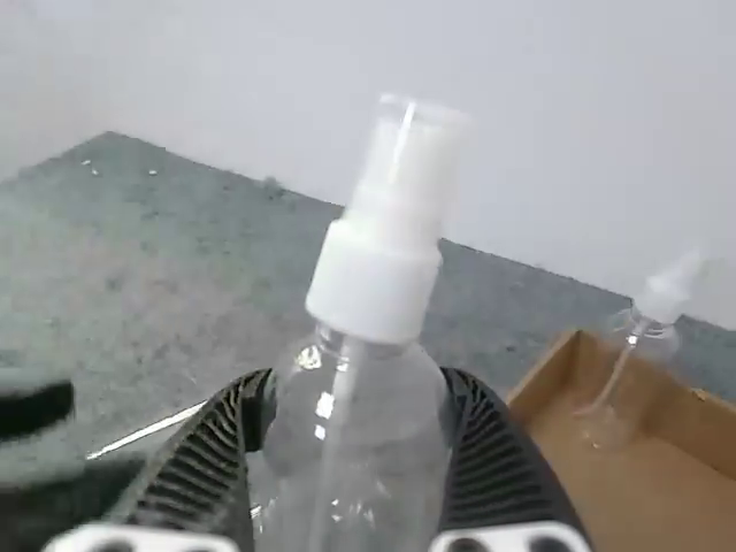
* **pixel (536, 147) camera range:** 55 centimetres
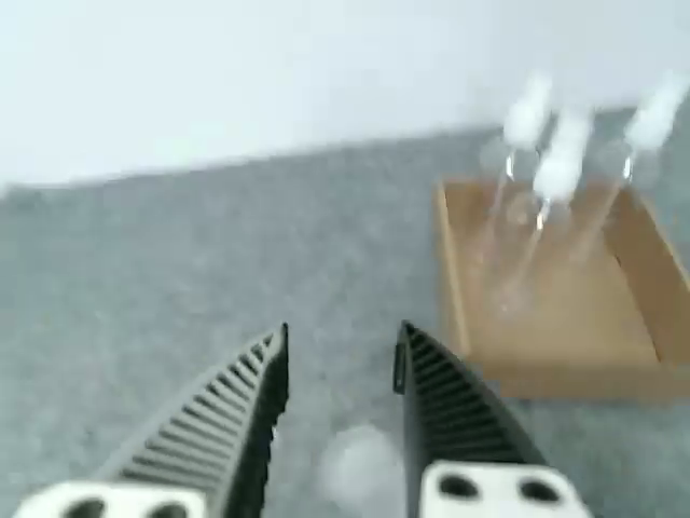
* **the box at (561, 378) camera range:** 30 centimetres
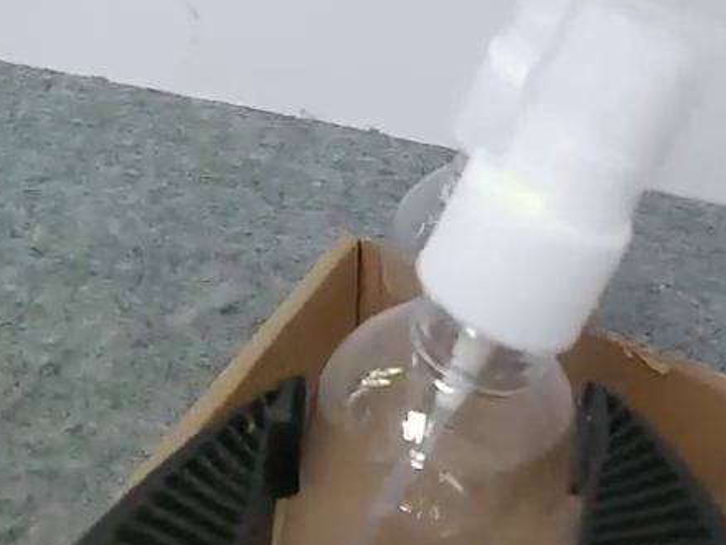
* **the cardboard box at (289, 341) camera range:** 23 centimetres
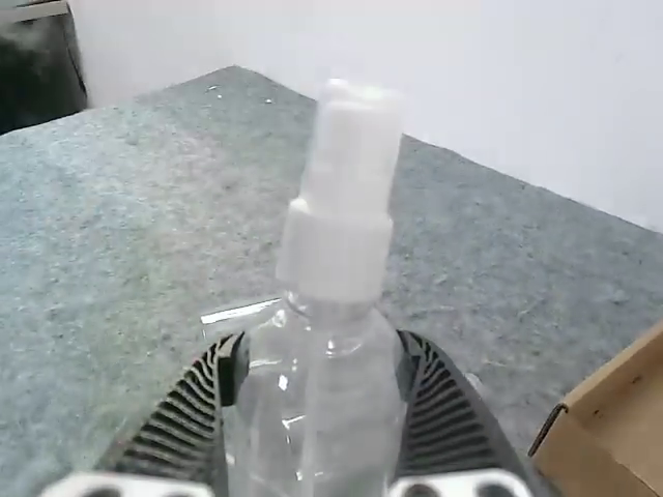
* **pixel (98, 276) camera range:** 33 centimetres
